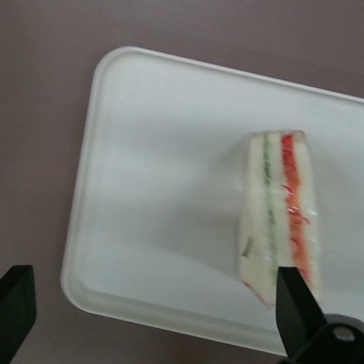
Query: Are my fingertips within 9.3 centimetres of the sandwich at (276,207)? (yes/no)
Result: No.
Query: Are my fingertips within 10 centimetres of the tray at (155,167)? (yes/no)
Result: No.
